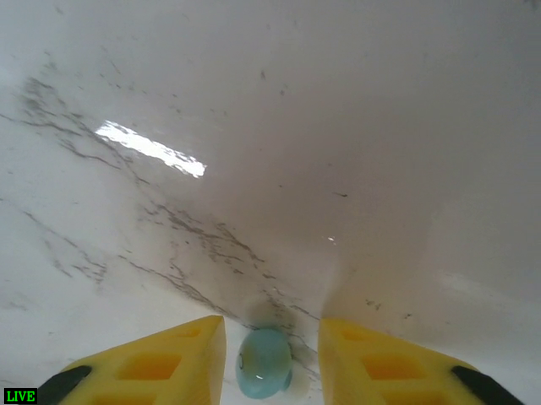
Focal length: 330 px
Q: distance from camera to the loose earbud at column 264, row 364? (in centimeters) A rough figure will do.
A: Roughly 9 centimeters.
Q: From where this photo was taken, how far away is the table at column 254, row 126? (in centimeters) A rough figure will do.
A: Roughly 7 centimeters.
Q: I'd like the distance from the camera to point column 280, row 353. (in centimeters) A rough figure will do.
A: Roughly 9 centimeters.
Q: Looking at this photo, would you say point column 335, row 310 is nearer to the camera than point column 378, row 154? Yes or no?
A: No.
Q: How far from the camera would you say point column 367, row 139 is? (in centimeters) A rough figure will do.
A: Roughly 7 centimeters.
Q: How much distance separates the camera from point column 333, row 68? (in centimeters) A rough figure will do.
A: Roughly 6 centimeters.
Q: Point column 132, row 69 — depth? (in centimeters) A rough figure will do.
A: Roughly 7 centimeters.
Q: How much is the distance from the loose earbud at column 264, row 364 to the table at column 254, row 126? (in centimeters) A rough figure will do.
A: Roughly 6 centimeters.
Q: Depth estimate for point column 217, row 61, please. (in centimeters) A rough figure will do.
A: Roughly 6 centimeters.
